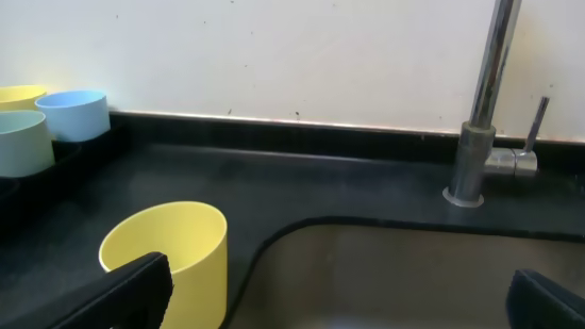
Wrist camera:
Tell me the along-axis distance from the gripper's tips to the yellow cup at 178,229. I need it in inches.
Approximately 5.1 inches.
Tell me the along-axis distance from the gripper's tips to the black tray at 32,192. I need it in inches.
Approximately 8.8 inches.
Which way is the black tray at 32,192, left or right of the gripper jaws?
Left, I think.
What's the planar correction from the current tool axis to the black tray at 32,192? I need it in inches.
Shift 12.9 inches left and 5.1 inches down.
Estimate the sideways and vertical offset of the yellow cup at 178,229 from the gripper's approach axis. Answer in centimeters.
Move 12.4 centimeters left and 9.7 centimeters down.
